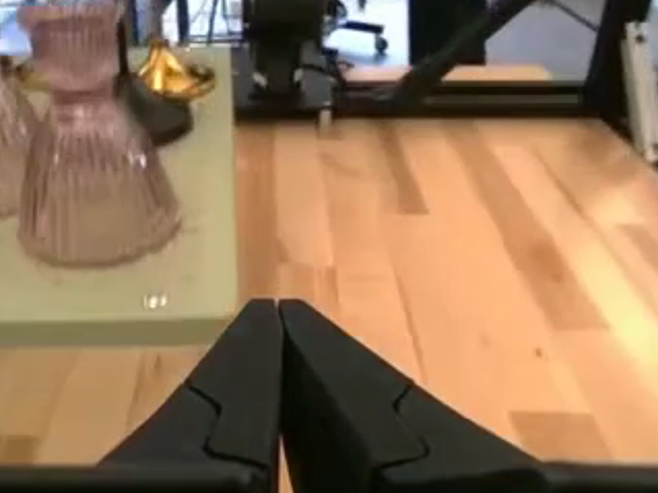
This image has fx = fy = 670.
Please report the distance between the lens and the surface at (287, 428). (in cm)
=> 9.1cm
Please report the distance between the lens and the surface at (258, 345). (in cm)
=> 8.7cm
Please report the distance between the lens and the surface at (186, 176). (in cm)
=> 32.3cm
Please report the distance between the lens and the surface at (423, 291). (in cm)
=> 51.2cm
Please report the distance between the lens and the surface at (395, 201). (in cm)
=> 62.5cm
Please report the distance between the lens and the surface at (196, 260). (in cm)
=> 26.4cm
